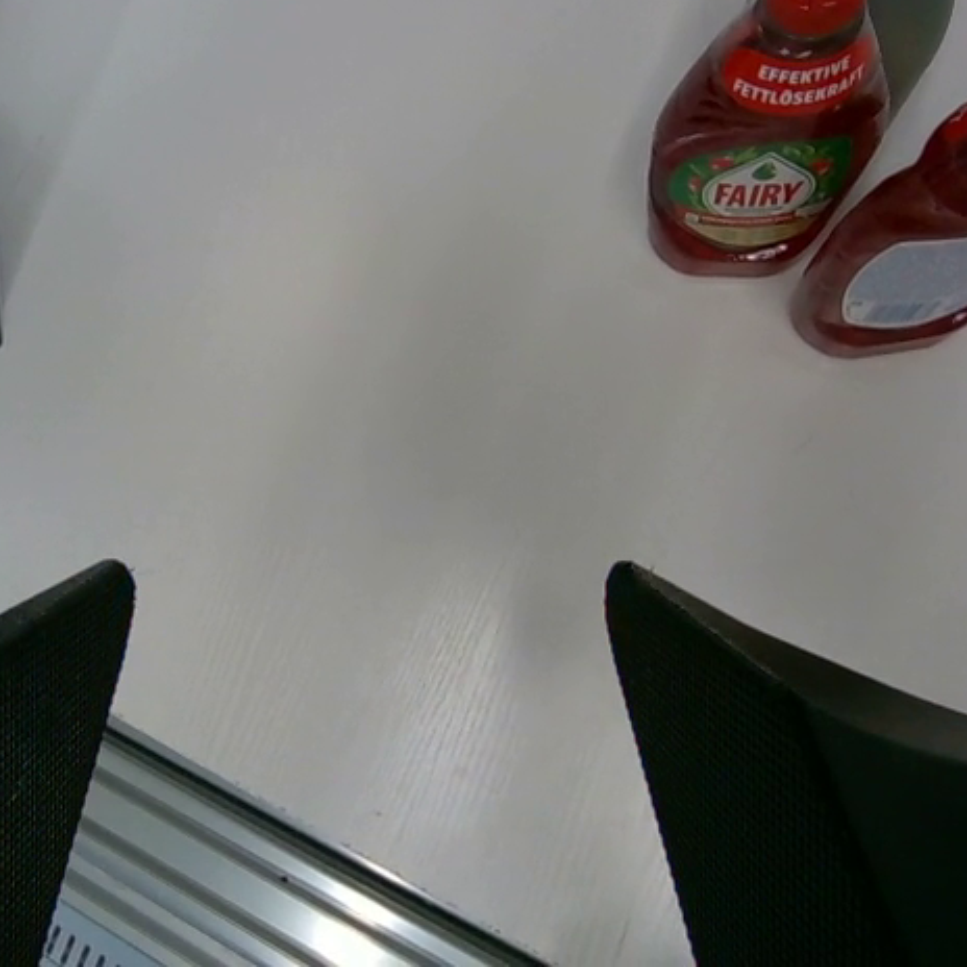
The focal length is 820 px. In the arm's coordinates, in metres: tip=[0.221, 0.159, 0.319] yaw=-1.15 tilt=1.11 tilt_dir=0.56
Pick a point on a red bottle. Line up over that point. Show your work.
Red bottle: pixel (772, 128)
Where the gripper would land: (528, 612)
Gap right in the image ≈ 0.113 m
Gap up in the image ≈ 0.174 m
Image right, in the arm's axes = (cos(yaw), sin(yaw)) = (cos(-1.15), sin(-1.15)) = (0.408, -0.913)
Image up, in the arm's axes = (-sin(yaw), cos(yaw)) = (0.913, 0.408)
Move = gap right * image right + gap up * image up = 0.113 * (0.408, -0.913) + 0.174 * (0.913, 0.408) = (0.205, -0.032) m
Target = tip + move = (0.221, 0.159) + (0.205, -0.032) = (0.426, 0.127) m
Distance to move = sqrt(0.205^2 + (-0.032)^2) = 0.207 m
Lined up to begin with (within 0.02 m)? 0.207 >= 0.02, so no
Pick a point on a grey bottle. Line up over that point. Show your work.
Grey bottle: pixel (911, 7)
Where the gripper would land: (528, 612)
Gap right in the image ≈ 0.169 m
Gap up in the image ≈ 0.224 m
Image right, in the arm's axes = (cos(yaw), sin(yaw)) = (cos(-1.15), sin(-1.15)) = (0.408, -0.913)
Image up, in the arm's axes = (-sin(yaw), cos(yaw)) = (0.913, 0.408)
Move = gap right * image right + gap up * image up = 0.169 * (0.408, -0.913) + 0.224 * (0.913, 0.408) = (0.273, -0.063) m
Target = tip + move = (0.221, 0.159) + (0.273, -0.063) = (0.494, 0.096) m
Distance to move = sqrt(0.273^2 + (-0.063)^2) = 0.280 m
Lined up to begin with (within 0.02 m)? 0.280 >= 0.02, so no
